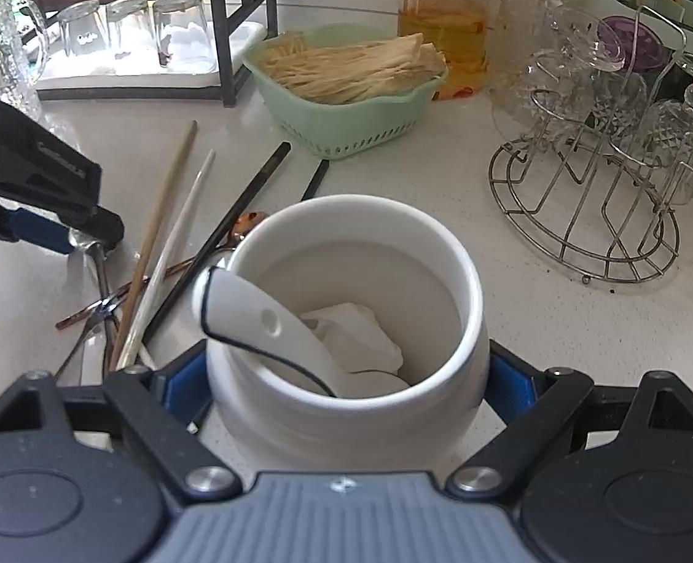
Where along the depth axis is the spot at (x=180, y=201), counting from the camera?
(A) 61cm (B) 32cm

B

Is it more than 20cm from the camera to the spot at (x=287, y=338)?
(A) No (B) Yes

A

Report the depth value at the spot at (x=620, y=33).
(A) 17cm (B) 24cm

B

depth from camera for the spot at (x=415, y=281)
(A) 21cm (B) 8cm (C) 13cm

C

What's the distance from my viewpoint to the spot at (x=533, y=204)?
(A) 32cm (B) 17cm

A

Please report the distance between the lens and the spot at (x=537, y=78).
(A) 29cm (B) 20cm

A

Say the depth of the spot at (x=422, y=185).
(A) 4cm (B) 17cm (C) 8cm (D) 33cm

D

